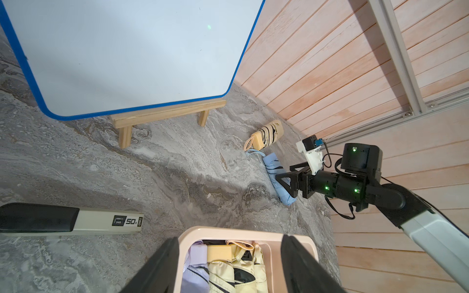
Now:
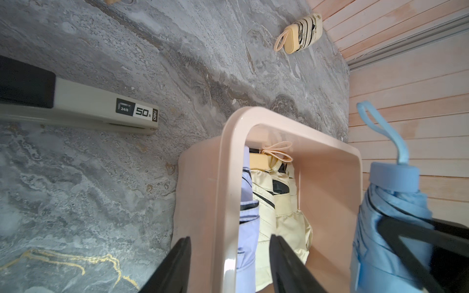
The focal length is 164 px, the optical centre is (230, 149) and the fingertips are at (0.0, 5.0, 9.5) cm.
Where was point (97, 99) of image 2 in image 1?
[101, 219]
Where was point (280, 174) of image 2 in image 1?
[244, 262]
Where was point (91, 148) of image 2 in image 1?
[89, 250]
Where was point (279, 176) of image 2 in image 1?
[242, 264]
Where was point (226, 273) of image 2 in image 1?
out of view
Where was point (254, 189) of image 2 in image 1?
[214, 281]
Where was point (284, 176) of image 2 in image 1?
[249, 264]
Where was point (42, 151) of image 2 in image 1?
[54, 256]
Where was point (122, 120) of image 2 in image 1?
[115, 230]
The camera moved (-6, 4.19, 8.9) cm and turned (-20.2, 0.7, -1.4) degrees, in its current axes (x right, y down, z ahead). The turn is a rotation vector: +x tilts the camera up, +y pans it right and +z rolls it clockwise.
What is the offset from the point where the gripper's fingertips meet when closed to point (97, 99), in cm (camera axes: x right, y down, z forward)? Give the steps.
In image 1: (101, 219)
Lens distortion: small, but non-square pixels can throw off triangulation
Estimated depth ≈ 13.8 cm
Right of the camera ≈ -11.1 cm
Down from the camera ≈ -4.0 cm
Offset = (right, down, depth) - fingertips = (-11.1, -4.0, 13.8) - (0.0, 5.0, 9.5) = (-11.1, -9.0, 4.3) cm
Is that point where the fingertips would close? no
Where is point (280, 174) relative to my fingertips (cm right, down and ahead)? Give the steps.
In image 1: (244, 262)
Lens distortion: small
With the camera's turn undone = (244, 262) rotated by (20.2, -0.7, 1.4) degrees = (238, 191)
Disparity in x = 238 - 280 = -42 px
Pixels from centre = 238 - 230 = 8 px
Depth = (focal length · move right - pixels from centre · move ahead) / disparity = (164 · (-6) - 8 · 8.9) / (-42) = (-984 - 71.2) / (-42) = -1055.2 / (-42) = 25.1 cm
Right of the camera ≈ 7.8 cm
Down from the camera ≈ 3.6 cm
Offset = (right, down, depth) - fingertips = (7.8, 3.6, 25.1) - (0.0, 5.0, 9.5) = (7.8, -1.4, 15.6) cm
Is that point where the fingertips would close? no
